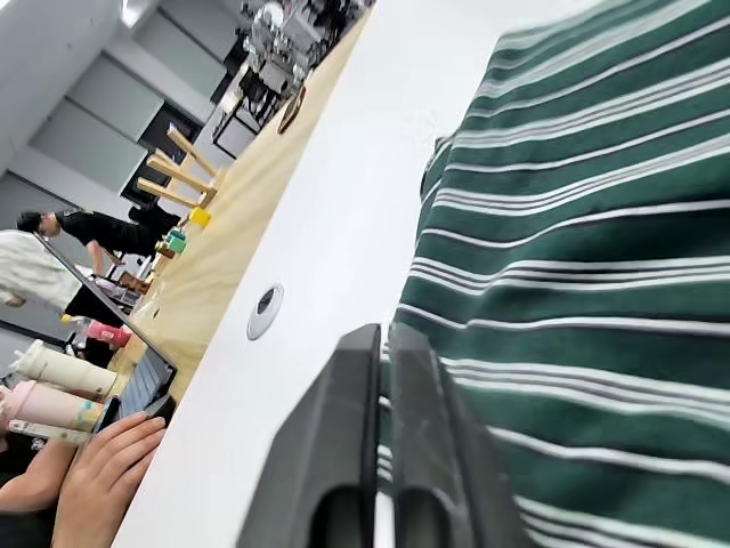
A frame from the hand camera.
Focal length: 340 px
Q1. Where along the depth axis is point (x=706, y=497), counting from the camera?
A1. 3 inches

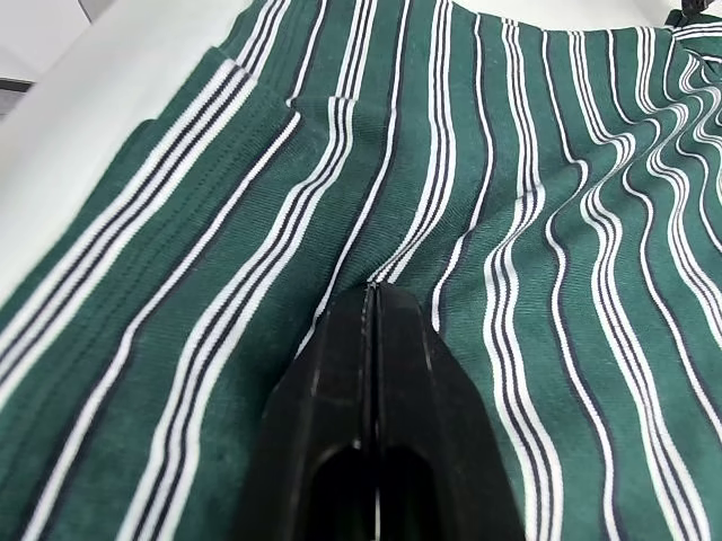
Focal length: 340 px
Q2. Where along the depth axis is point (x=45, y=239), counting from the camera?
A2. 3 inches

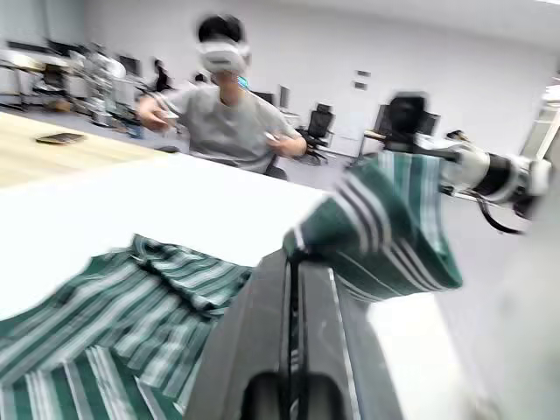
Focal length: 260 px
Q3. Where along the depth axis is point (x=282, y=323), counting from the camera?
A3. 2 inches

